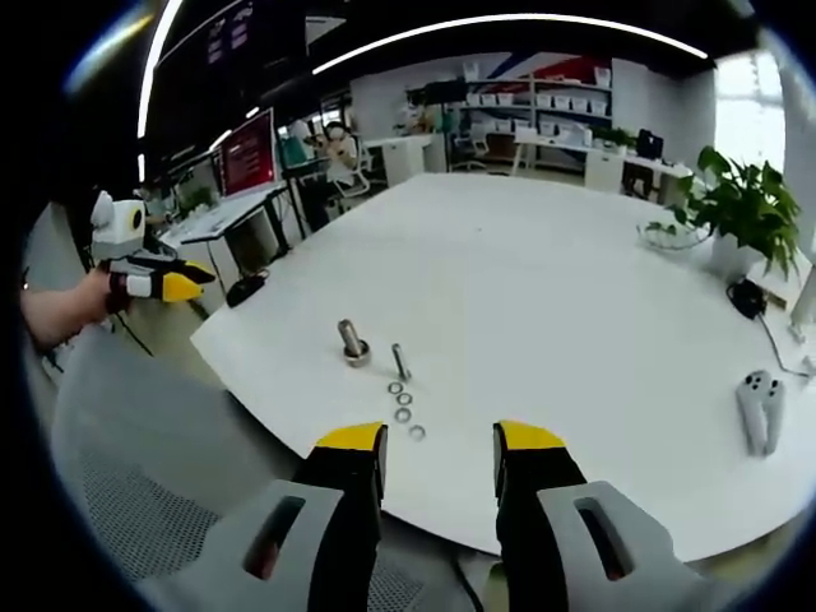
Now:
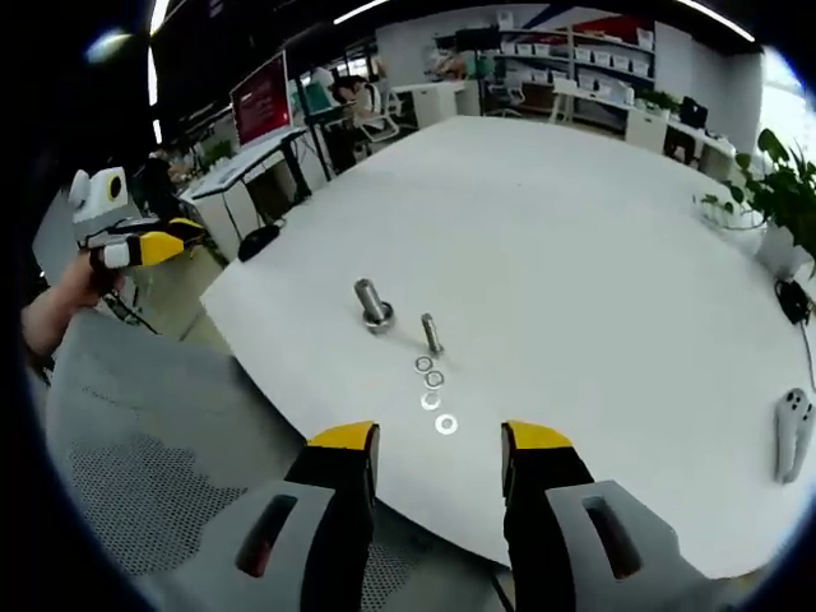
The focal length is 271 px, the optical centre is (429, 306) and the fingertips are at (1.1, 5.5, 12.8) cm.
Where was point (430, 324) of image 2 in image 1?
[399, 352]
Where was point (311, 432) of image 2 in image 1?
[310, 443]
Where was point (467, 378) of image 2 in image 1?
[436, 398]
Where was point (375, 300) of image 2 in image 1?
[354, 337]
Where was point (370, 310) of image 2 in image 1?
[349, 346]
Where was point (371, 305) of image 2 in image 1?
[351, 342]
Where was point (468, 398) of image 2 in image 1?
[438, 414]
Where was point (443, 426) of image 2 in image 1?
[415, 436]
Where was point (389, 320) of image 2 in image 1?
[366, 355]
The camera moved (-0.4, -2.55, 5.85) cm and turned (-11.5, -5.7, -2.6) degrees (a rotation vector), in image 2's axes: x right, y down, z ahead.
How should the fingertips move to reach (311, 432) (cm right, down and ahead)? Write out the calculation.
In image 1: (310, 443)
Lens distortion: too large to triangulate
Estimated depth ≈ 23.6 cm
Right of the camera ≈ -12.0 cm
Down from the camera ≈ 12.9 cm
Offset = (right, down, depth) - fingertips = (-12.0, 12.9, 23.6) - (1.1, 5.5, 12.8) = (-13.1, 7.4, 10.8) cm
Between the fingers? no
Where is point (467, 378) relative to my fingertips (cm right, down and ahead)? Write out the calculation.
In image 1: (436, 398)
Lens distortion: small
Corrected for the turn = (436, 398) rotated by (11.5, 5.7, 2.6) degrees = (459, 342)
Parallax in y = 342 - 378 = -36 px
Pixels from centre = 342 - 306 = 36 px
Depth = (focal length * move down - pixels from centre * move ahead) / parallax = (271 * (-2.55) - 36 * 5.85) / (-36) = (-691.05 - 210.6) / (-36) = -901.65 / (-36) = 25.0 cm
Right of the camera ≈ 3.7 cm
Down from the camera ≈ 6.9 cm
Offset = (right, down, depth) - fingertips = (3.7, 6.9, 25.0) - (1.1, 5.5, 12.8) = (2.6, 1.4, 12.2) cm
Between the fingers? no
